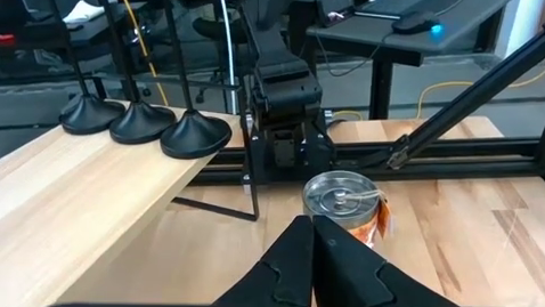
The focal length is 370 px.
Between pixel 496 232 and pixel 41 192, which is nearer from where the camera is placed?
pixel 41 192

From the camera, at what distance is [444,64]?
3.05 m

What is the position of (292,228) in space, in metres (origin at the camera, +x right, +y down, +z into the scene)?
(0.005, 0.019, 0.094)

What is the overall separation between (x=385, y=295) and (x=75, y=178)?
0.32 meters

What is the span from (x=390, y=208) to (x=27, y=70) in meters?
3.63

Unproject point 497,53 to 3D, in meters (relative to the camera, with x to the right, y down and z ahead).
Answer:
(1.842, -0.820, 3.018)

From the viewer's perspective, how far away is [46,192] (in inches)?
11.94

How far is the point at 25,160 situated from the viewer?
35.1cm

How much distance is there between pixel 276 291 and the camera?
0.06 meters

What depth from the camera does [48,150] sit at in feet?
1.19

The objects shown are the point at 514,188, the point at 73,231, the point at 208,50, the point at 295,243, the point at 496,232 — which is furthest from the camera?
the point at 208,50

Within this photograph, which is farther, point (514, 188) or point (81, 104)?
point (514, 188)

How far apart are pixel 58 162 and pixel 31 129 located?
2724mm

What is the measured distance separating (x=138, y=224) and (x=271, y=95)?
0.23 meters

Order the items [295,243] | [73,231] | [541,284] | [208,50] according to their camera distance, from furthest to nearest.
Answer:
[208,50], [541,284], [73,231], [295,243]

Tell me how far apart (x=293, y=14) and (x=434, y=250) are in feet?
2.45

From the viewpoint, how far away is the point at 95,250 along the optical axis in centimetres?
24.5

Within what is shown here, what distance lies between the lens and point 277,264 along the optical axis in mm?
72

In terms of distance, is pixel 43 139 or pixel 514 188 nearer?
pixel 43 139

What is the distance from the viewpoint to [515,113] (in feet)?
7.18

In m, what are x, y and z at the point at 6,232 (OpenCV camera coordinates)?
(-0.194, 0.057, 0.266)

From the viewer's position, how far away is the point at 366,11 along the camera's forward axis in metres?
0.98

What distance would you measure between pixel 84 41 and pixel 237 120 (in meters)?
1.51
